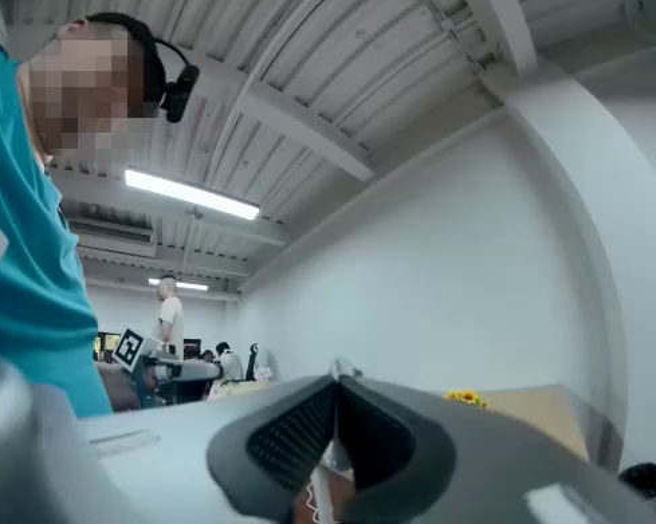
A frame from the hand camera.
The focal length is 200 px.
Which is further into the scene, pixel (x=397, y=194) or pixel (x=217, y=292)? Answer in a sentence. Pixel (x=217, y=292) is the more distant one.
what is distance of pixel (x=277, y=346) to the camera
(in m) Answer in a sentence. That's 2.90 meters.
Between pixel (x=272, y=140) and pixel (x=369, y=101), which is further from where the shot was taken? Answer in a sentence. Pixel (x=272, y=140) is the farther one.
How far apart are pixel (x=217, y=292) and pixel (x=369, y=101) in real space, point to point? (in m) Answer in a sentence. My estimate is 4.60 meters.
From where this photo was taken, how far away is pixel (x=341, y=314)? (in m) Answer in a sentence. The depth is 1.98 meters.
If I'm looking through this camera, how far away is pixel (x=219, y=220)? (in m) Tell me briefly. Estimated at 2.39 meters.
